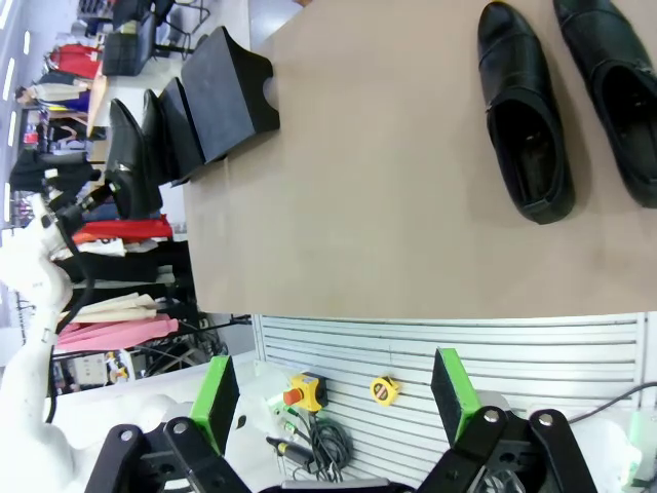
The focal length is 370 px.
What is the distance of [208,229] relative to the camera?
968mm

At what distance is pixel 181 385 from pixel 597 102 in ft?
6.84

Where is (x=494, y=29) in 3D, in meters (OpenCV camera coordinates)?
(0.195, -0.262, 0.352)

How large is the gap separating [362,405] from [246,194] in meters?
0.55

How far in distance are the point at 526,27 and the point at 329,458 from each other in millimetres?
992

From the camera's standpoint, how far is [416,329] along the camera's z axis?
68.8cm

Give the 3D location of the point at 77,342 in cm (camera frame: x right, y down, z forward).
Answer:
(-120.7, 43.3, 148.1)

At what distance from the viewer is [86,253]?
4.974ft

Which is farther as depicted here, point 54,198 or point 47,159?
point 47,159

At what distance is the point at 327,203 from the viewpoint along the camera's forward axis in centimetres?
63.2

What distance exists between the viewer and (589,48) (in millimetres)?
254

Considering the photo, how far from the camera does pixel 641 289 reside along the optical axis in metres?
0.30

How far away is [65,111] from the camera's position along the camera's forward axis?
141.32 inches

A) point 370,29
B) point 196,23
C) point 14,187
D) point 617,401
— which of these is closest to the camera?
point 617,401

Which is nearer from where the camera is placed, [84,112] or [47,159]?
[47,159]

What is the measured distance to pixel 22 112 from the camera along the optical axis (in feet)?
16.68

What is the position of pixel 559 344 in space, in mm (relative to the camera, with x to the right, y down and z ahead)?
(357, 141, 486)

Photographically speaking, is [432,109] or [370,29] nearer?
[432,109]

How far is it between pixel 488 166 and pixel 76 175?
6.162ft

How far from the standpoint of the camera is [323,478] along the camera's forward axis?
34.87 inches

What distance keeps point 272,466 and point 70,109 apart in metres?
4.59

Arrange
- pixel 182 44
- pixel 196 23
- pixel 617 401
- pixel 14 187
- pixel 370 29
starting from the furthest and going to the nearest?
pixel 182 44 > pixel 196 23 > pixel 14 187 > pixel 370 29 > pixel 617 401

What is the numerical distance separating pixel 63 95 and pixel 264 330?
3955 millimetres
